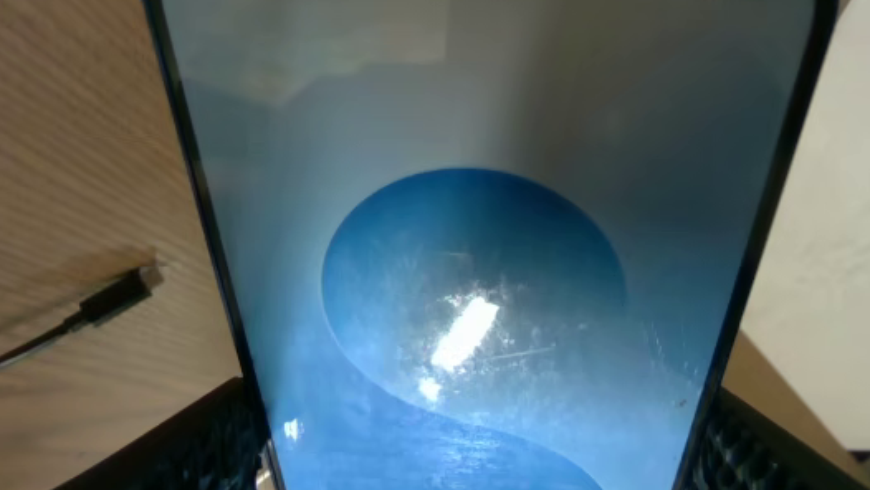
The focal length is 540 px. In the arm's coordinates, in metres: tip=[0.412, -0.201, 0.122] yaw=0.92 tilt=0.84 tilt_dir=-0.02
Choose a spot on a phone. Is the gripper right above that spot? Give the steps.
Phone: at (488, 103)
Spot straight below the gripper: (474, 411)
Error right in the image ≈ 0.020 m
Error up in the image ≈ 0.045 m
Image right, in the arm's axes = (cos(yaw), sin(yaw)) = (cos(0.92), sin(0.92)) = (0.606, 0.796)
Image up, in the arm's axes = (-sin(yaw), cos(yaw)) = (-0.796, 0.606)
Move = error right * image right + error up * image up = 0.020 * (0.606, 0.796) + 0.045 * (-0.796, 0.606) = (-0.024, 0.043) m
Target = tip + move = (0.412, -0.201) + (-0.024, 0.043) = (0.388, -0.158) m
Distance to move = sqrt((-0.024)^2 + 0.043^2) = 0.049 m
Lined up (within 0.02 m)? 0.049 >= 0.02, so no
